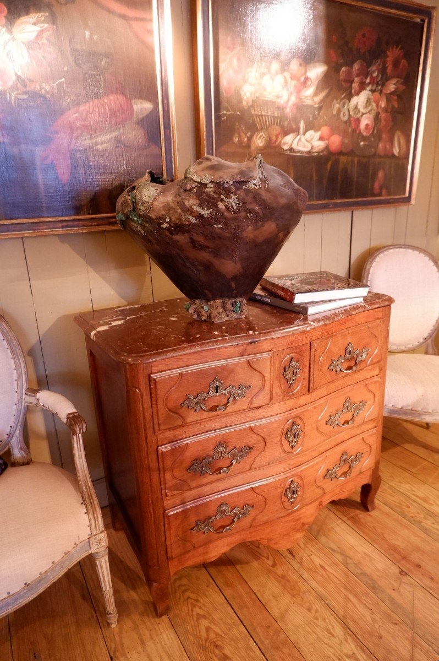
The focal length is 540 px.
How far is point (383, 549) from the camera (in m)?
2.258
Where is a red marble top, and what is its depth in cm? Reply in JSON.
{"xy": [191, 332], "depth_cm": 180.5}
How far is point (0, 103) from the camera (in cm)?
187.1
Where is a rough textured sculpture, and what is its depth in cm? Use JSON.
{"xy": [214, 228], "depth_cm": 167.6}
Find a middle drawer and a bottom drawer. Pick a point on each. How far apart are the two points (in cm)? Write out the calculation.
Middle drawer: pixel (264, 443), depth ≈ 194.1 cm
Bottom drawer: pixel (264, 501), depth ≈ 201.5 cm
Offset in the image plane ≈ 23.4 cm
Depth offset = 201.5 - 194.1 = 7.4 cm
Total distance = √(offset in the image plane² + depth offset²) = √(23.4² + 7.4²) = 24.5 cm
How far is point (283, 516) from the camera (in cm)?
208.6
